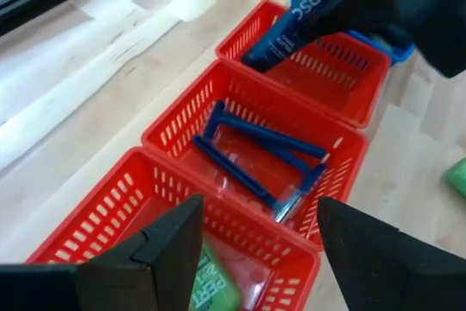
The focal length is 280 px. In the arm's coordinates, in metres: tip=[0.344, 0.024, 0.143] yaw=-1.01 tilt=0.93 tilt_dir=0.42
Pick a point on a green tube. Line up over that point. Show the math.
Green tube: at (217, 289)
Where the gripper would land: (223, 265)
Error right in the image ≈ -0.003 m
Error up in the image ≈ -0.017 m
Image right, in the arm's axes = (cos(yaw), sin(yaw)) = (cos(-1.01), sin(-1.01)) = (0.532, -0.847)
Image up, in the arm's axes = (-sin(yaw), cos(yaw)) = (0.847, 0.532)
Move = error right * image right + error up * image up = -0.003 * (0.532, -0.847) + (-0.017) * (0.847, 0.532) = (-0.016, -0.007) m
Target = tip + move = (0.344, 0.024) + (-0.016, -0.007) = (0.328, 0.017) m
Distance to move = sqrt((-0.016)^2 + (-0.007)^2) = 0.017 m
Already lined up (within 0.02 m)? 0.017 < 0.02, so yes
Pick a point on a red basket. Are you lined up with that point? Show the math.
Red basket: at (321, 81)
Where the gripper would land: (223, 265)
Error right in the image ≈ 0.113 m
Error up in the image ≈ 0.215 m
Image right, in the arm's axes = (cos(yaw), sin(yaw)) = (cos(-1.01), sin(-1.01)) = (0.532, -0.847)
Image up, in the arm's axes = (-sin(yaw), cos(yaw)) = (0.847, 0.532)
Move = error right * image right + error up * image up = 0.113 * (0.532, -0.847) + 0.215 * (0.847, 0.532) = (0.242, 0.019) m
Target = tip + move = (0.344, 0.024) + (0.242, 0.019) = (0.586, 0.043) m
Distance to move = sqrt(0.242^2 + 0.019^2) = 0.243 m
Lined up (within 0.02 m)? 0.243 >= 0.02, so no
